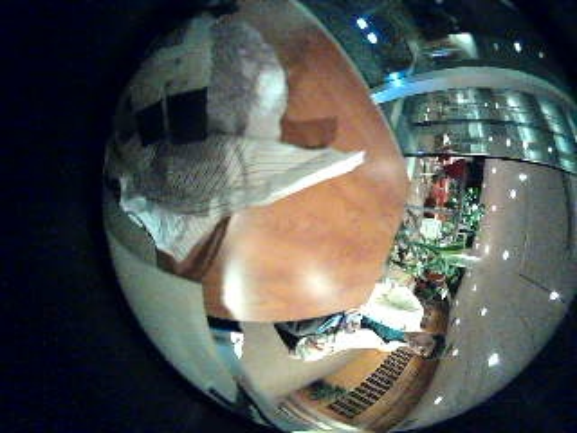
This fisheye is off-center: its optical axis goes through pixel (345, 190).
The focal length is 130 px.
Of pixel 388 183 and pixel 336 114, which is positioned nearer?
pixel 336 114

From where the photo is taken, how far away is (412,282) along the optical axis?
443.2 cm

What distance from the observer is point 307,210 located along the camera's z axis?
239 millimetres

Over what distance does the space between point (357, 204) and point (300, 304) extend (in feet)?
0.909

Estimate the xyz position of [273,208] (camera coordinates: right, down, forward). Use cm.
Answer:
(-11.3, 2.8, 19.3)

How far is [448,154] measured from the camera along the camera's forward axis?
36.75 inches

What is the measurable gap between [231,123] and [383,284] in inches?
42.03

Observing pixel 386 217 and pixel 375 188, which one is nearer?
pixel 375 188

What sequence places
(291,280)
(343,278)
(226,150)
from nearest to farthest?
(226,150), (291,280), (343,278)

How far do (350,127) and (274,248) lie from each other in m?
0.291

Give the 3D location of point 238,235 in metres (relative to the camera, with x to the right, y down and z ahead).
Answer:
(-0.154, 0.064, 0.157)

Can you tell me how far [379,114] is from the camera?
38.1 cm

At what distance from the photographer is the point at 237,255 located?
153mm

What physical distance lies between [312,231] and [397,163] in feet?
1.323

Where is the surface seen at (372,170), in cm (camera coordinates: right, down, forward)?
(7.4, -5.7, 37.6)

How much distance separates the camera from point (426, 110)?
69.5 centimetres

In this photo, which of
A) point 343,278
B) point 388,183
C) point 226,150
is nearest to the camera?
point 226,150

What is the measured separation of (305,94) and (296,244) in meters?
0.271

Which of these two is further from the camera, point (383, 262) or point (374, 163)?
point (383, 262)

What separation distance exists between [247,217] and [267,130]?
12.9 cm

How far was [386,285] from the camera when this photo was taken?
792mm

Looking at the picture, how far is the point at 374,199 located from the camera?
0.398 m

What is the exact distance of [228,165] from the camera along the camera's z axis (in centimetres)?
13.8
